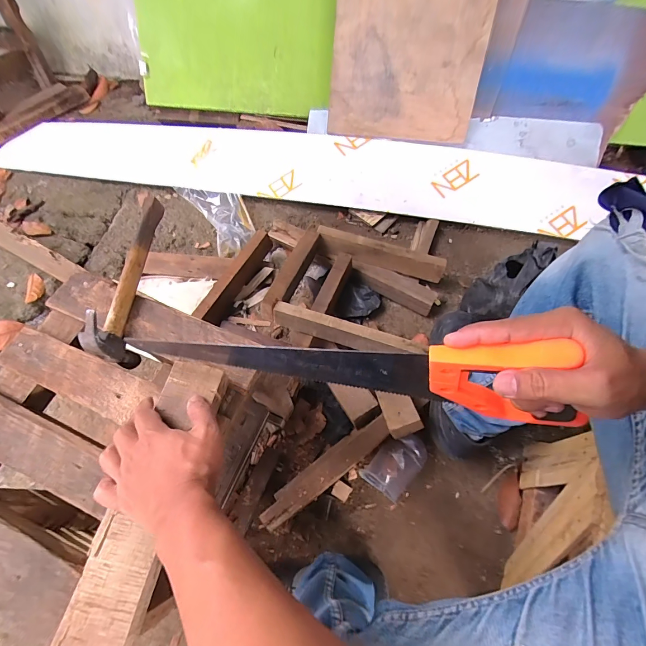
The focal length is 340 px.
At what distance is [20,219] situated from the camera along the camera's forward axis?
1031 mm

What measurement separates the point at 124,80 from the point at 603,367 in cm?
166.6

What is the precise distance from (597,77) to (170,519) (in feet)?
5.31

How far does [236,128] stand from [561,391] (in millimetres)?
1140

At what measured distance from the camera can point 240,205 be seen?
3.296 feet

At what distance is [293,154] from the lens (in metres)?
1.01

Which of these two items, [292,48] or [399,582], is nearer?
[399,582]

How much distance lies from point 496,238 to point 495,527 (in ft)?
2.47

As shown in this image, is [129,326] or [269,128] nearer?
[129,326]

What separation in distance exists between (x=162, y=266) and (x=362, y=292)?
0.55 meters

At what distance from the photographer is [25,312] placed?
0.92 metres

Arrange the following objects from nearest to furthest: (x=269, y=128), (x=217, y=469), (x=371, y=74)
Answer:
1. (x=217, y=469)
2. (x=371, y=74)
3. (x=269, y=128)

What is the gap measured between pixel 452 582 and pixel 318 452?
346 millimetres

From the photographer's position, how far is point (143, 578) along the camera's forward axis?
30.6 centimetres

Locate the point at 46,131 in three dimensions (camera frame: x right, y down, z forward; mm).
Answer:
(-925, -640, 1154)

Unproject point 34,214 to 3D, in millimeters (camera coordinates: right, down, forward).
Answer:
(-867, -326, 1038)

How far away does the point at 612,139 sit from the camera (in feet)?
3.63

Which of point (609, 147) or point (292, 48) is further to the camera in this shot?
point (609, 147)

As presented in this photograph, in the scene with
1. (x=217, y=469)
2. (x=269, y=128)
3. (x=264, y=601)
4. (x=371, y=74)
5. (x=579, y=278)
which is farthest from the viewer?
(x=269, y=128)

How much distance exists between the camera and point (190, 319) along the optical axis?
0.46 m

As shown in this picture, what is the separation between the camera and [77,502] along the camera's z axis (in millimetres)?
364

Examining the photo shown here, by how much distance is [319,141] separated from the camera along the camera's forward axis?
1040 millimetres

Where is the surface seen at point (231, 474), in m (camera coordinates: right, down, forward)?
(-0.168, 0.278, 0.634)
